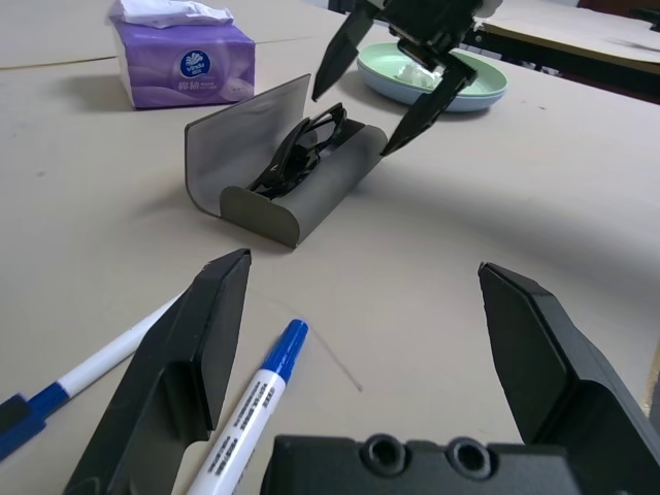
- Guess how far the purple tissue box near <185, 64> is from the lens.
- The depth of the purple tissue box near <185, 64> is 377 mm.
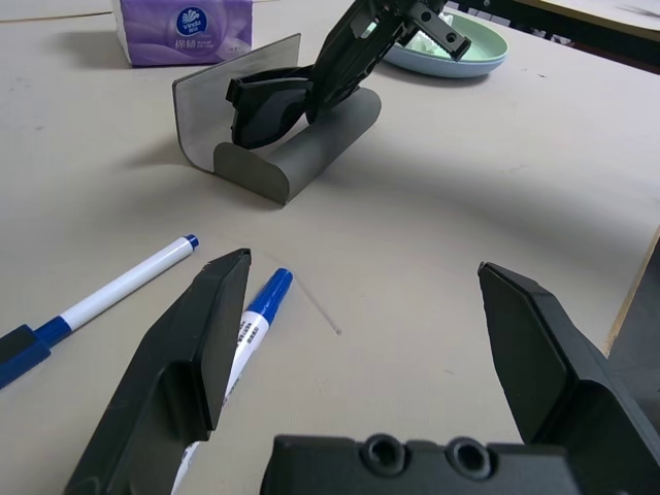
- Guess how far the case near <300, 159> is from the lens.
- The depth of the case near <300, 159> is 270 mm.
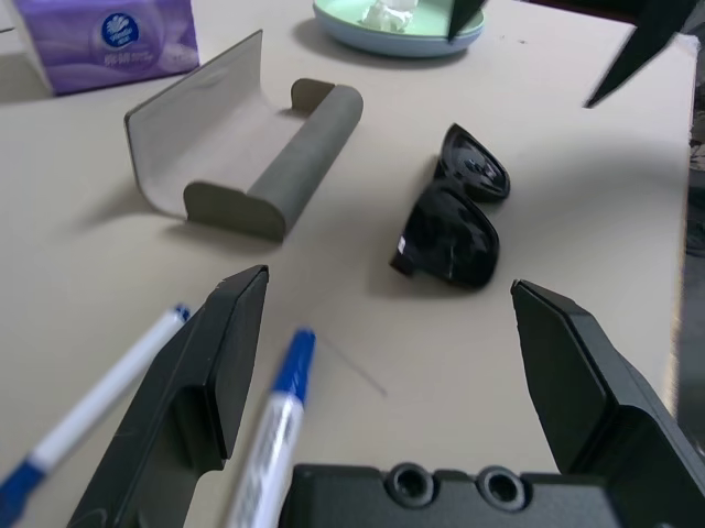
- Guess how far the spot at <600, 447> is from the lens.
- The depth of the spot at <600, 447> is 82 mm.
